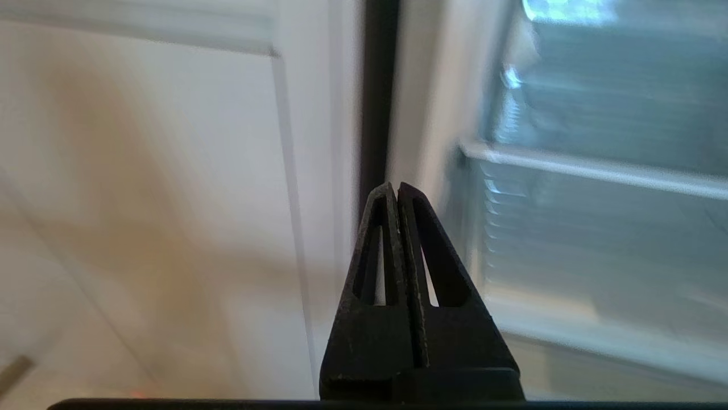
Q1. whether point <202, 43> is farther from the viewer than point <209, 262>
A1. nope

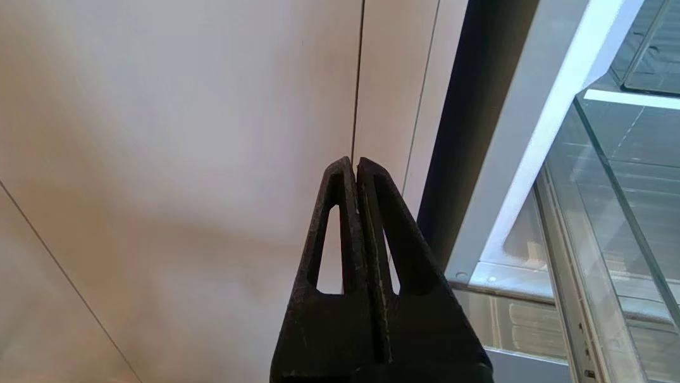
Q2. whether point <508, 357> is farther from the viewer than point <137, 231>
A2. nope

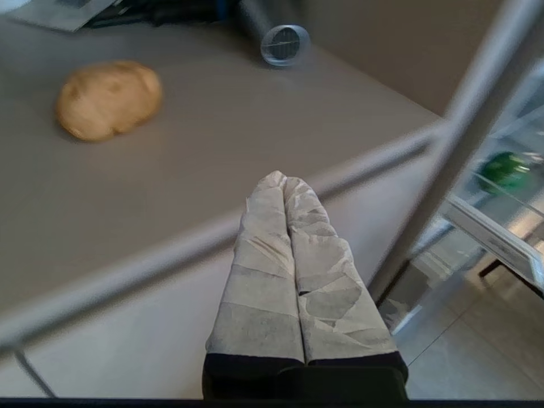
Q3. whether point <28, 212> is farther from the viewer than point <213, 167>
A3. nope

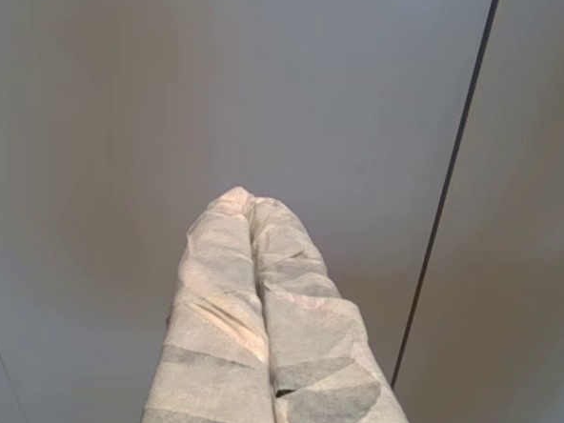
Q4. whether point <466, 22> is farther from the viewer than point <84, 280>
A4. nope

